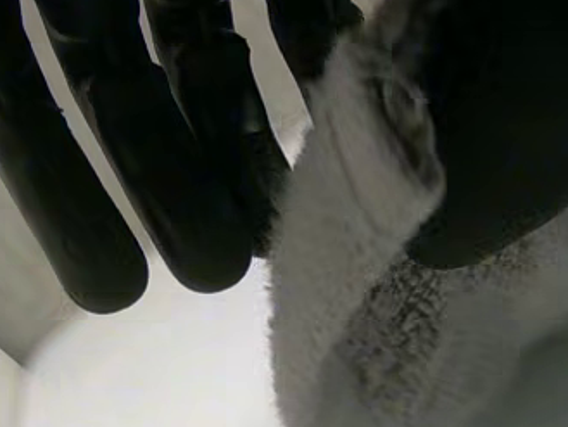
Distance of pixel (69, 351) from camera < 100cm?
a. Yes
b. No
a
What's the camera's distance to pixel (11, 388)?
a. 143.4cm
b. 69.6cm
b
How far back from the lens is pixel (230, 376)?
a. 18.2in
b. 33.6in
a
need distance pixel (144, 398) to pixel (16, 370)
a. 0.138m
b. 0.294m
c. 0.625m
b
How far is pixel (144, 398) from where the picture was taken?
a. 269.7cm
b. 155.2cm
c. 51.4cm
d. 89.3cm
c
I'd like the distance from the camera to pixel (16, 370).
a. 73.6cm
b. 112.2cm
a
